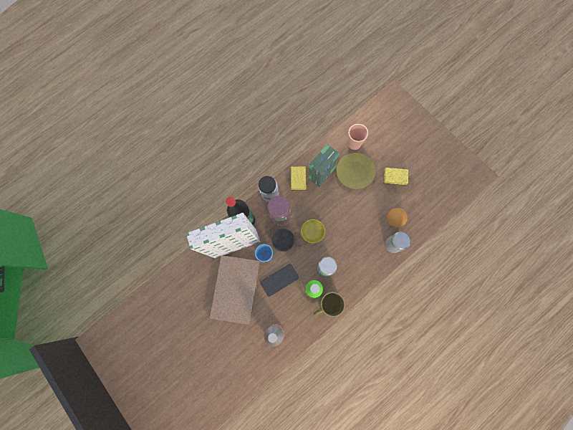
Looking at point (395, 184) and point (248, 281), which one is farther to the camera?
point (395, 184)

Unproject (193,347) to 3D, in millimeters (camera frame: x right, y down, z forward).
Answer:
(-359, 507, 1258)

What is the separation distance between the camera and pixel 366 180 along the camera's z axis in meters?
1.360

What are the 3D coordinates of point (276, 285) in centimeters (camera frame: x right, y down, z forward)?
(-4.1, 27.7, 128.6)

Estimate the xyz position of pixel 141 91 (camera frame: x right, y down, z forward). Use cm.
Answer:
(-105.5, -89.8, 238.2)

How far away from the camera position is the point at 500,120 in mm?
2188

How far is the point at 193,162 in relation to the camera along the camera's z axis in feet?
7.331

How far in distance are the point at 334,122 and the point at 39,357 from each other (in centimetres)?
197.3

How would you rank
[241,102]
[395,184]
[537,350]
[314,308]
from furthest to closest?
[241,102]
[537,350]
[395,184]
[314,308]

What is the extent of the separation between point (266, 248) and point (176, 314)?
43.7 centimetres

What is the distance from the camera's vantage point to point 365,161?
54.32 inches

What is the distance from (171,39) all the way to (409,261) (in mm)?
2329

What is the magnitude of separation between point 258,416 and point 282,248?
115.7 cm

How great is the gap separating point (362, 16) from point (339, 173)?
5.584 feet

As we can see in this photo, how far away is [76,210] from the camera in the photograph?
2.200 meters

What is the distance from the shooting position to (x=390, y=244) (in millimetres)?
1221

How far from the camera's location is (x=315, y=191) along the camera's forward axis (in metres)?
1.372

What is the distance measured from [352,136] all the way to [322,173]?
283mm

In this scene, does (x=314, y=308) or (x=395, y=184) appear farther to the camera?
(x=395, y=184)

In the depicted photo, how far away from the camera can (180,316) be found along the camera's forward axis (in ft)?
4.221

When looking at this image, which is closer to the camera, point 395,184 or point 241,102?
point 395,184

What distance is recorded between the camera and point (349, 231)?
52.24 inches

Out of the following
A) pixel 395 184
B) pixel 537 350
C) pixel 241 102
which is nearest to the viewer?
pixel 395 184
